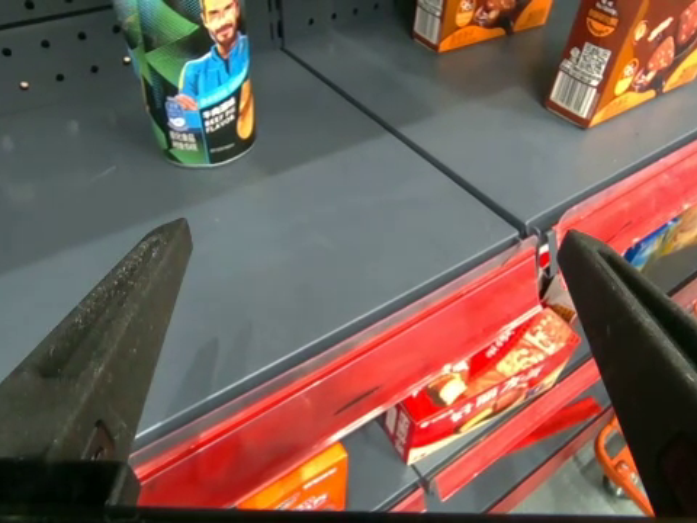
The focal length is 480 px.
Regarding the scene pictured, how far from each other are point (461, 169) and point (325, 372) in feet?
0.539

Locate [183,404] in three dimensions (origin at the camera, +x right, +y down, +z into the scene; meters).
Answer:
(-0.066, 0.057, 0.192)

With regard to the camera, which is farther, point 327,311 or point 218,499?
point 327,311

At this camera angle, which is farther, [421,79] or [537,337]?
[537,337]

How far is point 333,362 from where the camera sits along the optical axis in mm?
214

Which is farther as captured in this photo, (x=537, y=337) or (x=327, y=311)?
(x=537, y=337)

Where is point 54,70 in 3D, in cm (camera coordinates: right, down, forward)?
(-20.9, -13.5, 33.8)

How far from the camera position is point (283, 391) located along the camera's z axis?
8.01 inches

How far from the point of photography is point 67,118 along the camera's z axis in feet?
1.106

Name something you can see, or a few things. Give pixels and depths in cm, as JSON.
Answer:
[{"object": "shelved can", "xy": [195, 80], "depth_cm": 25.9}, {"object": "red edge strip", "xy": [352, 379], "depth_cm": 22.1}]

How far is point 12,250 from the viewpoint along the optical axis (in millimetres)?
249

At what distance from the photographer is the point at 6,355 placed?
0.205m

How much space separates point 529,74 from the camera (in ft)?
1.313

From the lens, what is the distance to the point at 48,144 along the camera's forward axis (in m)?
0.316

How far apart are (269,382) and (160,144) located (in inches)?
7.07

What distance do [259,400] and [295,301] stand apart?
2.01 inches

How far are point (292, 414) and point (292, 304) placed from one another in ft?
0.167

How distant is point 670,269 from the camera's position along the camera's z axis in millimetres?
814
